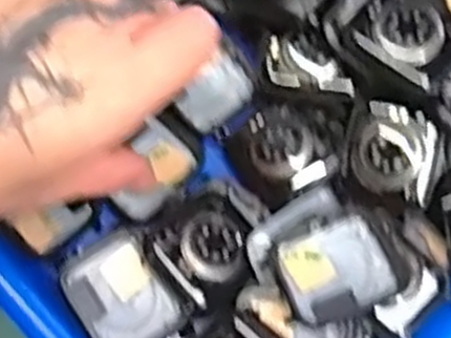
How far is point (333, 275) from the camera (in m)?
0.298
